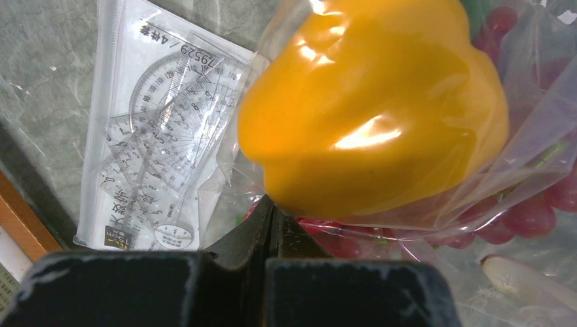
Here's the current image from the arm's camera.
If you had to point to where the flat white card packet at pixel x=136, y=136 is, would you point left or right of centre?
left
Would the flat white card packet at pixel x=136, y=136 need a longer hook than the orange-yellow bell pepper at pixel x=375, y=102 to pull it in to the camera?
yes
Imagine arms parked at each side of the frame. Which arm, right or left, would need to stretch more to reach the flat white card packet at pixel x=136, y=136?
right
